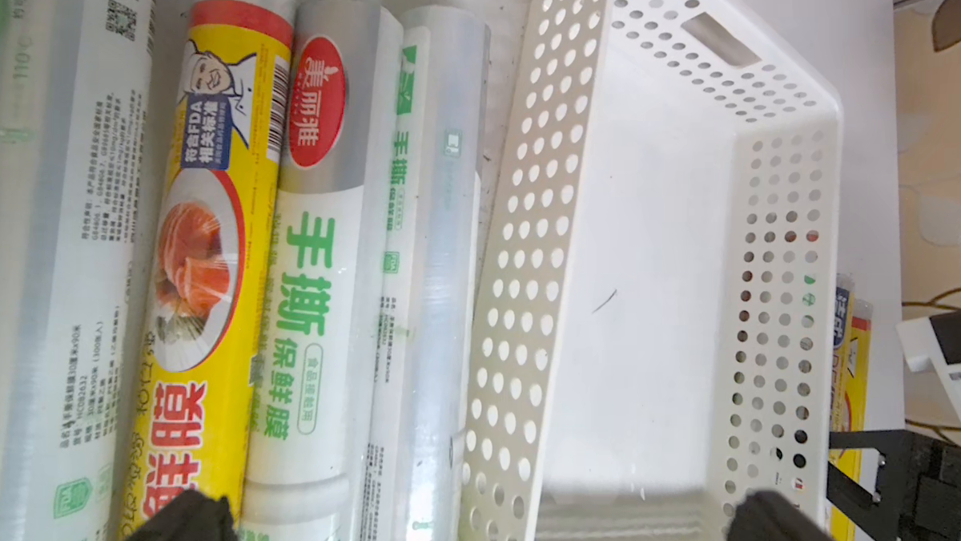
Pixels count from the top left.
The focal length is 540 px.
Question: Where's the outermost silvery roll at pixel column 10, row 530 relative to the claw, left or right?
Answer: Left.

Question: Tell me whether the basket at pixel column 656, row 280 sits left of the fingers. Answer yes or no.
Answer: No.

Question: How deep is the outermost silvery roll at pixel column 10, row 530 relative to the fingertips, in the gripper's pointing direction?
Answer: 36 mm.

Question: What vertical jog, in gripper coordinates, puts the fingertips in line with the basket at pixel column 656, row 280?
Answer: Down: 127 mm.

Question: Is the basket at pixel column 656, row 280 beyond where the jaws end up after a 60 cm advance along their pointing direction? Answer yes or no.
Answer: No.

